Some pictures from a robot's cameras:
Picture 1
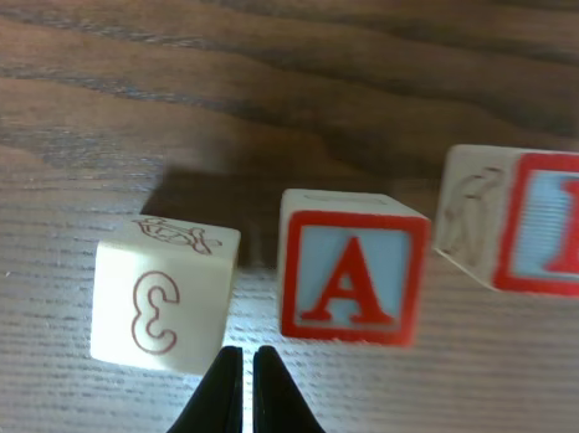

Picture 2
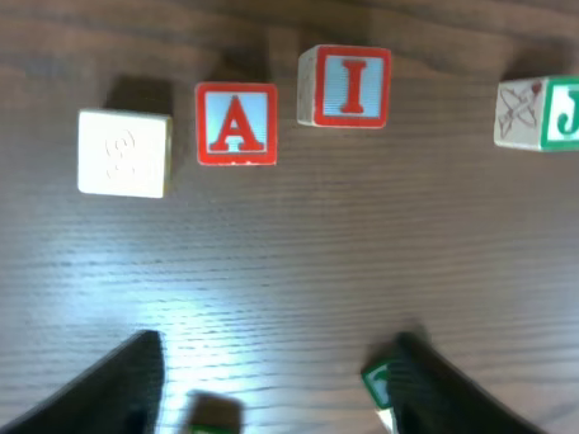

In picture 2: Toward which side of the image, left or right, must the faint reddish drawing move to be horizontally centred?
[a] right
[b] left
[b]

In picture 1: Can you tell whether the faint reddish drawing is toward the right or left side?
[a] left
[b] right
[a]

